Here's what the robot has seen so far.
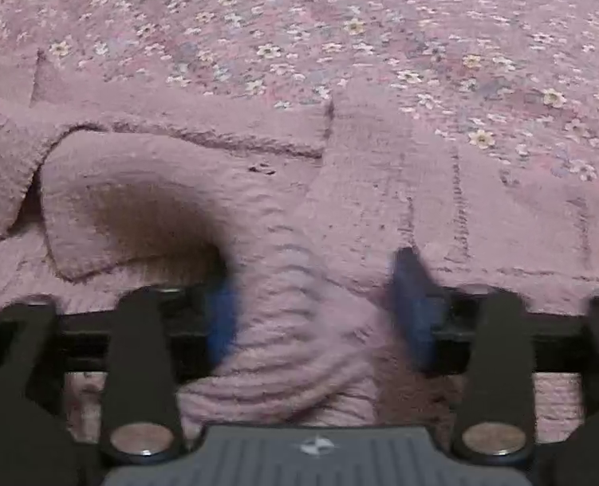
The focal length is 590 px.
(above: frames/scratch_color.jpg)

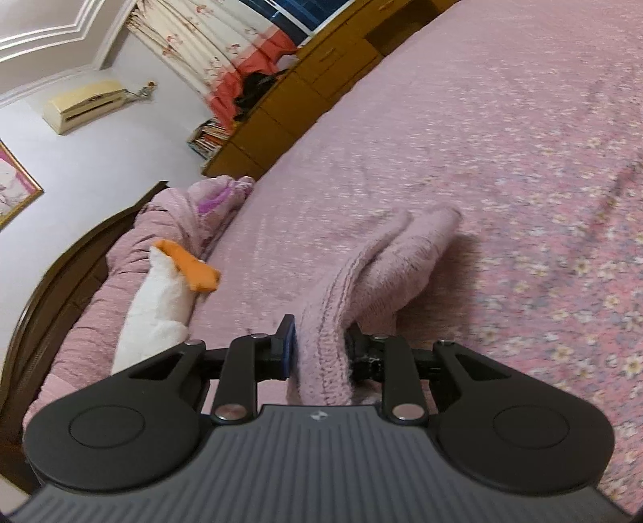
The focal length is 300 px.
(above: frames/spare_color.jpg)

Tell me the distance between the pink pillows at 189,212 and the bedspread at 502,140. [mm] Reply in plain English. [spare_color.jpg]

roughly 1221mm

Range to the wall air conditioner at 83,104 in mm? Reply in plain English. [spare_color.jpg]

About 1558mm.

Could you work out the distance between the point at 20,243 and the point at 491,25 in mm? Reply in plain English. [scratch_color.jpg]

Around 276mm.

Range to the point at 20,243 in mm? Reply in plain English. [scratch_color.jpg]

Roughly 159mm from the viewpoint.

